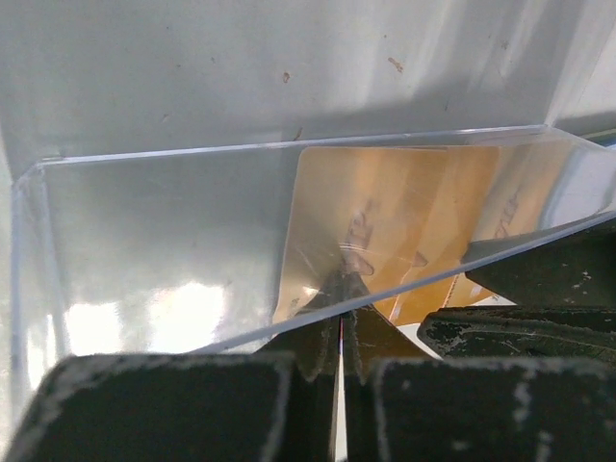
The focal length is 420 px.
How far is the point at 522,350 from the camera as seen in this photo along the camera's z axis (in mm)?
110

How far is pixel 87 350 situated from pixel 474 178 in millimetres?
144

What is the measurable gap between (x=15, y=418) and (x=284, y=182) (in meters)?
0.099

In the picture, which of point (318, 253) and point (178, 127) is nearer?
point (178, 127)

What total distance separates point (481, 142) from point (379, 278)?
6.9cm

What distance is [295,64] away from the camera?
0.106 m

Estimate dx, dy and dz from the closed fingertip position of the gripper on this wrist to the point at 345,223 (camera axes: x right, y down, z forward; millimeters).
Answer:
(0, -22, -11)

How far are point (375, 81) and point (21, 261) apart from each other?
10.1 cm

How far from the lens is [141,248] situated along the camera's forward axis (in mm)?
112

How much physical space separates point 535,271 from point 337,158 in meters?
0.087

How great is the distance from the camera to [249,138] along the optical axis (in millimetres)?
111

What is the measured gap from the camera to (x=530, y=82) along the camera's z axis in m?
0.157

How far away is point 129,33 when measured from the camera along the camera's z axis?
85 mm

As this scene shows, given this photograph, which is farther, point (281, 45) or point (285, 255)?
point (285, 255)

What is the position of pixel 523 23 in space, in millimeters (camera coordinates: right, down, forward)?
(76, -73, 138)

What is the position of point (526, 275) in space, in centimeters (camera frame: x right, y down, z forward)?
(8.3, 1.7, 15.0)

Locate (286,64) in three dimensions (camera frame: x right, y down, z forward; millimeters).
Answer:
(-5, -42, 105)

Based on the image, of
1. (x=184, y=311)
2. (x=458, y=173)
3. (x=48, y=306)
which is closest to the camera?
(x=48, y=306)

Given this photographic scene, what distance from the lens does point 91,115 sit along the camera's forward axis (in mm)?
90

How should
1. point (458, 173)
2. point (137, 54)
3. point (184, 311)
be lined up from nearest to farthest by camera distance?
point (137, 54)
point (184, 311)
point (458, 173)

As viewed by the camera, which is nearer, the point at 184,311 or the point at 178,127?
the point at 178,127

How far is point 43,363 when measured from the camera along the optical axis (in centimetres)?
11.6

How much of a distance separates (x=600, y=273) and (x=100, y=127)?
0.156 metres

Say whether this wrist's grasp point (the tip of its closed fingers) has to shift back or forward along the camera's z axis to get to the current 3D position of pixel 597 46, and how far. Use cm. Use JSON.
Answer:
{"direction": "forward", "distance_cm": 1.9}

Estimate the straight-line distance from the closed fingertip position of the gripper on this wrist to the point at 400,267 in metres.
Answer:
0.022

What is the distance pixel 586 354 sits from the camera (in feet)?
0.314

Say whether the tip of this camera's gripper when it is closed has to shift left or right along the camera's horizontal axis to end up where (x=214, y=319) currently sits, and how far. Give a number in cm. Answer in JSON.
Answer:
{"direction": "left", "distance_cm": 4.3}
